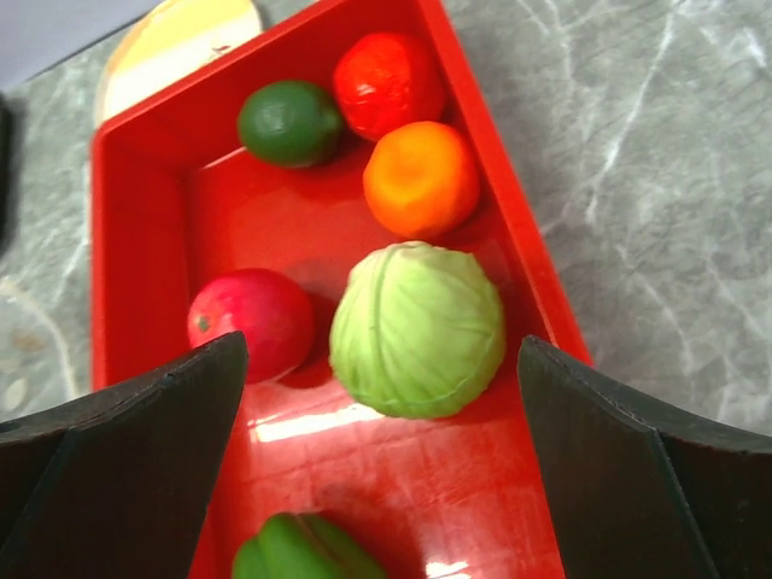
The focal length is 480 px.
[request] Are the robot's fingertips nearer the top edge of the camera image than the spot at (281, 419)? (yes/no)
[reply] Yes.
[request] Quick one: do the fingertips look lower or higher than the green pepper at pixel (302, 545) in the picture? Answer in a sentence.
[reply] The fingertips are higher in the picture.
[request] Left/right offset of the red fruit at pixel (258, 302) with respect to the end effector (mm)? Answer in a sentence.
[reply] My estimate is 79 millimetres left.
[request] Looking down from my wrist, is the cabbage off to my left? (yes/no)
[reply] No
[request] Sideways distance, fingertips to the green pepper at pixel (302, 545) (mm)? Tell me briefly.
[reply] From here, 44 millimetres left.
